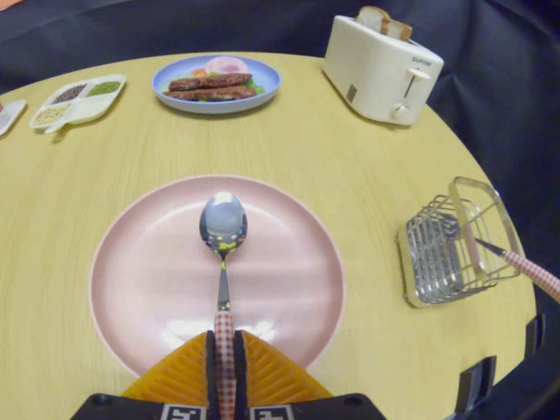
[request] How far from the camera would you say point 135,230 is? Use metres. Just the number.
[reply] 0.206
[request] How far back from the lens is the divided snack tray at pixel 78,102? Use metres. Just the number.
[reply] 0.312
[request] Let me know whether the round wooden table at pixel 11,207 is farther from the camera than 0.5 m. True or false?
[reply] False
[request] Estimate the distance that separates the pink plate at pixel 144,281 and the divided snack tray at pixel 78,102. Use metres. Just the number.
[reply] 0.376
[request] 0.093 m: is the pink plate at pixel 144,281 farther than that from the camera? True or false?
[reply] True
